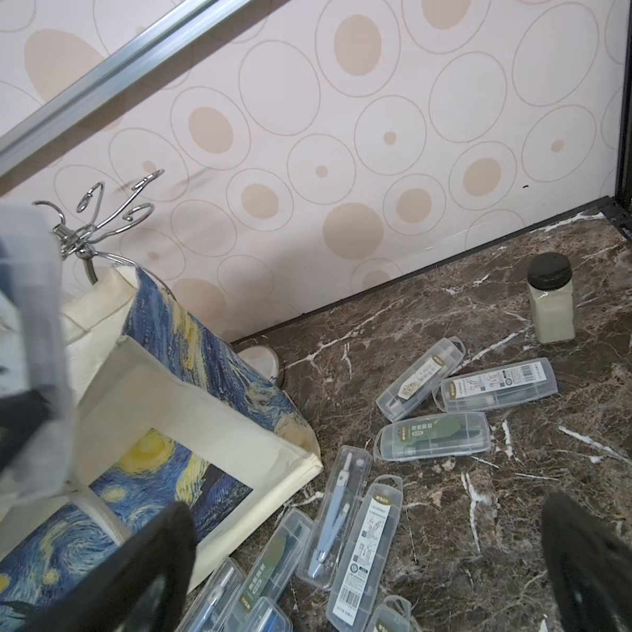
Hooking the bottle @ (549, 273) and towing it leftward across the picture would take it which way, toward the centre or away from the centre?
Toward the centre.
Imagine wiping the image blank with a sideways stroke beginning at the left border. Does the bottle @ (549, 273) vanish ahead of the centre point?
No.
